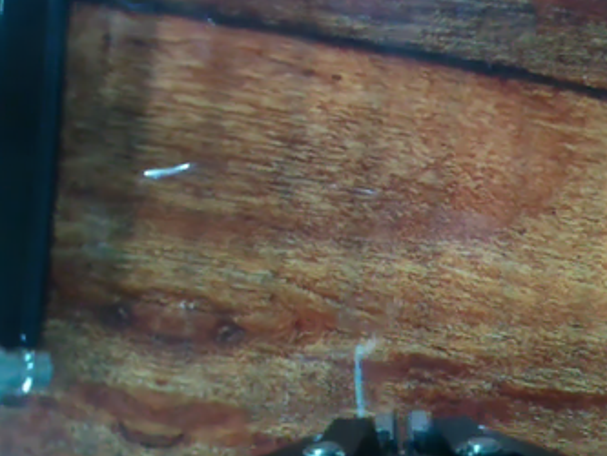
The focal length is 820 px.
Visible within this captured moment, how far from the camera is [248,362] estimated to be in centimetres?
43.2

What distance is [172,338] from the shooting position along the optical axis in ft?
1.435

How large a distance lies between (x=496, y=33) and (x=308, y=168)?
12.0 cm

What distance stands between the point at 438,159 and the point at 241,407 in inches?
6.38

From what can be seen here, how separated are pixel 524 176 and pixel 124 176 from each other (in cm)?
20.6

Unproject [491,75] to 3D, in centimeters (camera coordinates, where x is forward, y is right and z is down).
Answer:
(41.5, 9.6, -7.9)

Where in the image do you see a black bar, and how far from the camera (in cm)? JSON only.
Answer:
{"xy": [6, 117], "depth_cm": 41.0}

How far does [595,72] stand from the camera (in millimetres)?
409

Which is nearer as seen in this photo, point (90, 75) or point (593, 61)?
point (593, 61)

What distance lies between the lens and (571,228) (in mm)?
410

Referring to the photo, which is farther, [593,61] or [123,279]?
[123,279]

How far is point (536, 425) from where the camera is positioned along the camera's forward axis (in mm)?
413

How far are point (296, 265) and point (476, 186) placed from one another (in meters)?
0.102

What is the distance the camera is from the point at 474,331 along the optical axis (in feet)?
1.367

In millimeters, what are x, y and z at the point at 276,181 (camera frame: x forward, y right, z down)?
(430, -14, -24)

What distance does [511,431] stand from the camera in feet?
1.361

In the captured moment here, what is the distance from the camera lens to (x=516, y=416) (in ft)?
1.358
